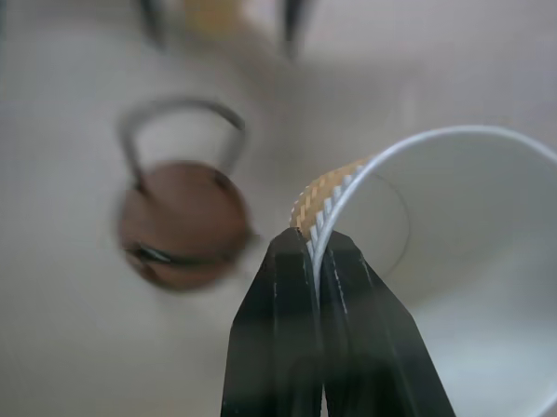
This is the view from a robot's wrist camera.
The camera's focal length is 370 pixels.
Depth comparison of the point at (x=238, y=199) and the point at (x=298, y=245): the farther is the point at (x=238, y=199).
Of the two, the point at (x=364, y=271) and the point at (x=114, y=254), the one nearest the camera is the point at (x=364, y=271).
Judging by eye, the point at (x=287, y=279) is 6.8 cm from the camera.
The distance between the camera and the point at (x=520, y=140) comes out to 7.1 cm.
